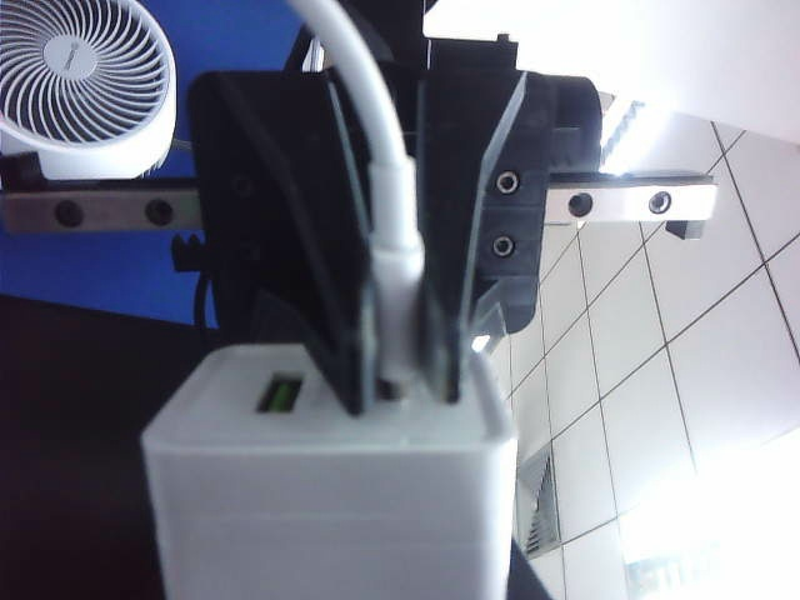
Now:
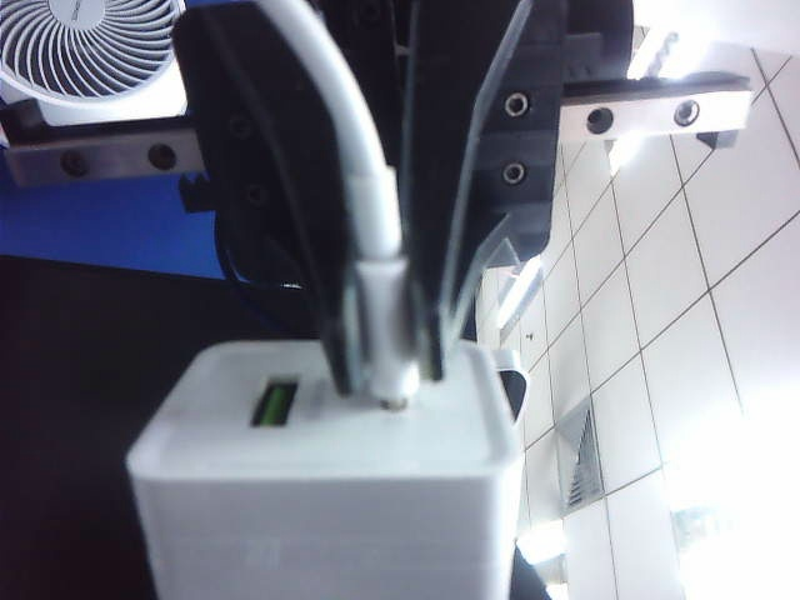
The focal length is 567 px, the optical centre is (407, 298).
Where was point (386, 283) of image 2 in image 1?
moved
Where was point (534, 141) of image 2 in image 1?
moved
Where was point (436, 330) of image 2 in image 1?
moved
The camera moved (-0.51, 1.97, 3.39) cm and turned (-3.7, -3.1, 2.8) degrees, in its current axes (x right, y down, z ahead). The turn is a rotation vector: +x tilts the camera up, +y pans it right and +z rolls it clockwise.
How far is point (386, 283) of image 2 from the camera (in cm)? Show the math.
Match in image 1: it moved, so can't triangulate
Depth ≈ 8.5 cm
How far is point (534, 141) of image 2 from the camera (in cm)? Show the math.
Match in image 1: it moved, so can't triangulate
Depth ≈ 13.1 cm
